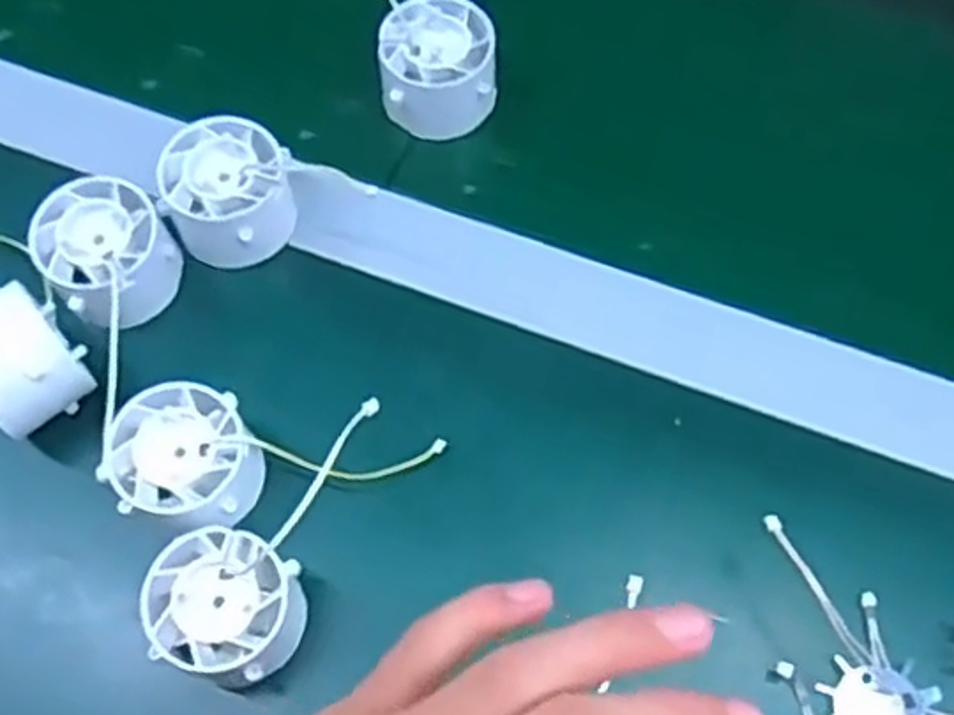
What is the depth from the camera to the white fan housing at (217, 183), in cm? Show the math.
Edges: (226, 115), (226, 269)
Actual size across the view ~ 6.4 cm
Size in pixels = 269 - 115 = 154 px
Focal length ~ 1050 px
Depth = focal length * actual size / size in pixels = 1050 * 6.4 / 154 = 43.6 cm
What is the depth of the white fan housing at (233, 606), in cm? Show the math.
Edges: (139, 606), (307, 606)
Actual size across the view ~ 5.9 cm
Size in pixels = 307 - 139 = 168 px
Depth = focal length * actual size / size in pixels = 1050 * 5.9 / 168 = 36.9 cm
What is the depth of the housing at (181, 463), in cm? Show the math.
Edges: (96, 469), (265, 469)
Actual size across the view ~ 6.3 cm
Size in pixels = 265 - 96 = 169 px
Depth = focal length * actual size / size in pixels = 1050 * 6.3 / 169 = 39.1 cm
